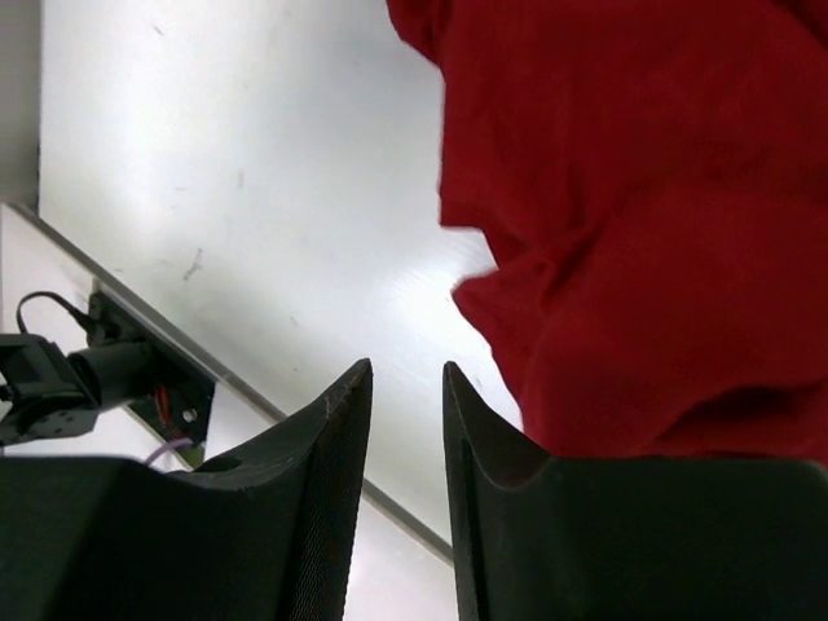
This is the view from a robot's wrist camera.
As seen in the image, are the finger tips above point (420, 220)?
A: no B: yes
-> A
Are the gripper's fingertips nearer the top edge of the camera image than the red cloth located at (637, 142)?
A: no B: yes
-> A
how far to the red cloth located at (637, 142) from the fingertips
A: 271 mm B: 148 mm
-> B
